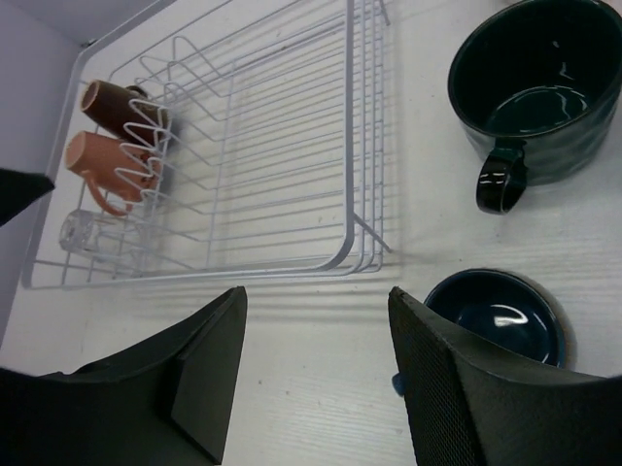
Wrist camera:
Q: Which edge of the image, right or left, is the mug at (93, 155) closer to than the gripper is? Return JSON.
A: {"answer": "left"}
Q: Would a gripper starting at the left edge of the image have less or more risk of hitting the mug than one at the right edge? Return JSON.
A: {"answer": "more"}
